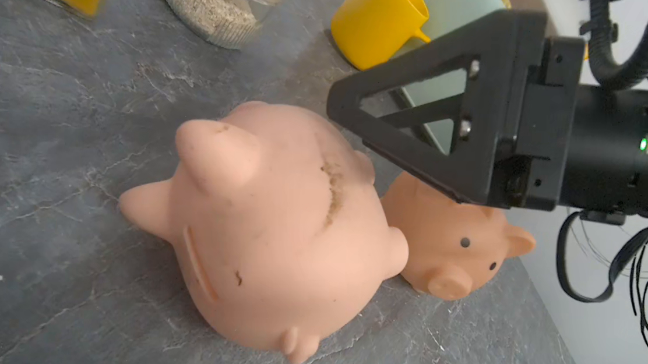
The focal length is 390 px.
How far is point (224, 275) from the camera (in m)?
0.15
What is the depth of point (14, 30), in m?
0.20
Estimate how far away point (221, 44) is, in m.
0.31
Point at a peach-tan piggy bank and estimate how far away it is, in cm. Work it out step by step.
Position in the image: (268, 210)
Endpoints: (183, 124), (356, 314)
Size in pixels = √((356 − 183)² + (314 − 124)²) = 257 px
Physical size ≈ 10.0 cm
Distance = focal length × physical size / size in pixels = 390 × 10.0 / 257 = 15.2 cm
